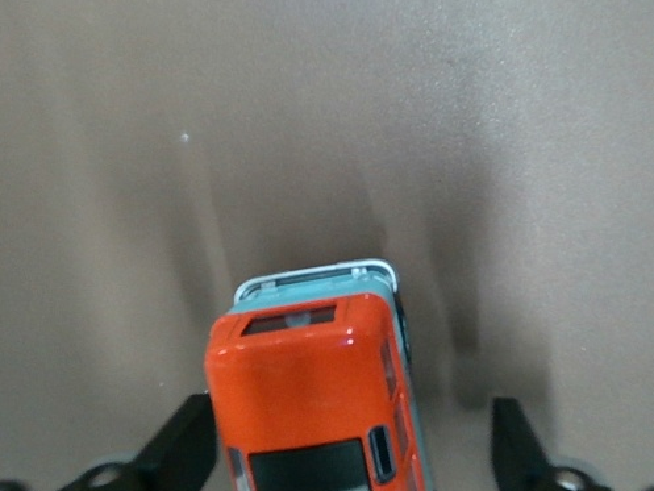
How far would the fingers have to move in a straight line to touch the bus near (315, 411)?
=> Around 5 centimeters.
